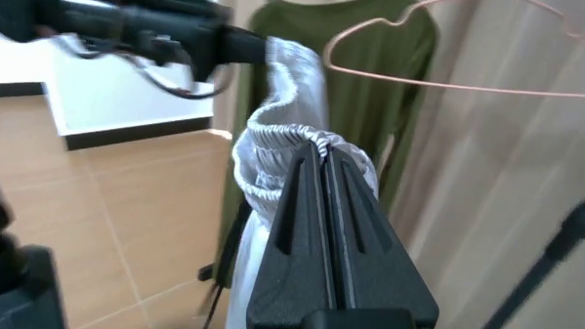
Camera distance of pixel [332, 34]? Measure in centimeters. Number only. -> 60.0
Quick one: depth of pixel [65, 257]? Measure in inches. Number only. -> 40.8
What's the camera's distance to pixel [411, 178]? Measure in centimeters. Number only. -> 92.0
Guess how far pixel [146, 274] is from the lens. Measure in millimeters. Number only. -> 1027
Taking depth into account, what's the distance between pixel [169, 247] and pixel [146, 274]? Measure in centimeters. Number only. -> 12.5
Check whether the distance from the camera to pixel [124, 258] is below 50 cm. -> No.
